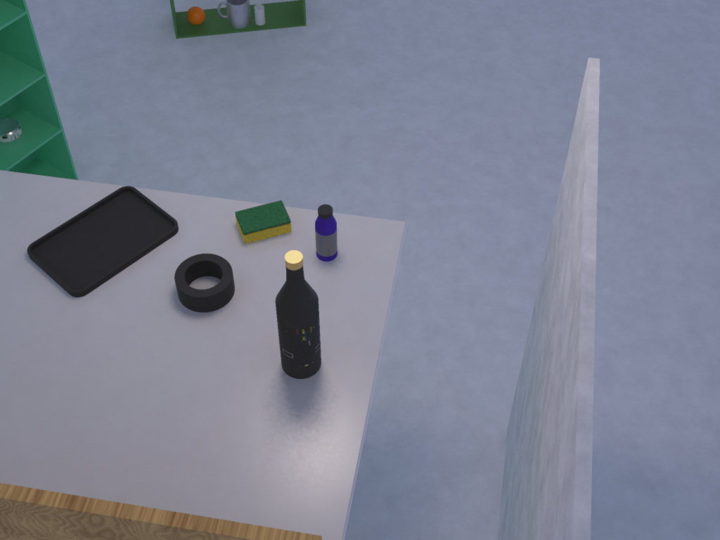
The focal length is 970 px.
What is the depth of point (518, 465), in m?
2.08
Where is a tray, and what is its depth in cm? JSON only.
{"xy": [102, 240], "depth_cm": 205.1}
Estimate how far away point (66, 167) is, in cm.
325.1
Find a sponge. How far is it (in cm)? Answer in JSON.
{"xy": [263, 221], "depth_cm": 204.5}
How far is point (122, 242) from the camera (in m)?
2.05
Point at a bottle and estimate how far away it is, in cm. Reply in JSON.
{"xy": [298, 321], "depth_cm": 169.3}
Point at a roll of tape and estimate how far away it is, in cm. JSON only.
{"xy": [202, 269], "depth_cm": 197.4}
